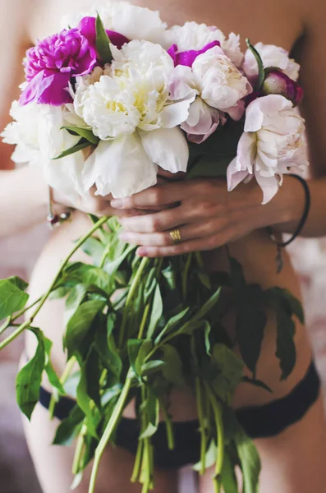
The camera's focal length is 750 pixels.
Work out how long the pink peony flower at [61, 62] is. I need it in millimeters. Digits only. 105
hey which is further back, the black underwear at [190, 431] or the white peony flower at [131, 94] black underwear
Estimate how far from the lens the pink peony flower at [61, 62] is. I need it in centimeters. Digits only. 68.3
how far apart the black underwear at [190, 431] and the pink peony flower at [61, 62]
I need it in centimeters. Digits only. 47.4
